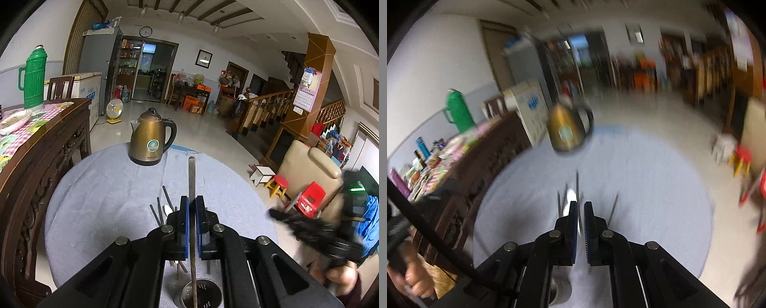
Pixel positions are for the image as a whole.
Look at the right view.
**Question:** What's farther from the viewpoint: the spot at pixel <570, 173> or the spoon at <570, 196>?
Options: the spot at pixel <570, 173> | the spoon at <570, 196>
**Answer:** the spot at pixel <570, 173>

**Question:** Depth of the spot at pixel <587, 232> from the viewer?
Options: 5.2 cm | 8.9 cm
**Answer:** 8.9 cm

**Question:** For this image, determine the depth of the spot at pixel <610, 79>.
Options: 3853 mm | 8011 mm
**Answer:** 3853 mm

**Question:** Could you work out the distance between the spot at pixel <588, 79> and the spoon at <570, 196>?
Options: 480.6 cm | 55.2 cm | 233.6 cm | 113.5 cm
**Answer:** 480.6 cm

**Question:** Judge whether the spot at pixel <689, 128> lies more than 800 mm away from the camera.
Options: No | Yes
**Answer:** Yes

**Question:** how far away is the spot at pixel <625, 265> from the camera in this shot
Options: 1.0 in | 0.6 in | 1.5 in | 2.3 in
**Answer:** 2.3 in

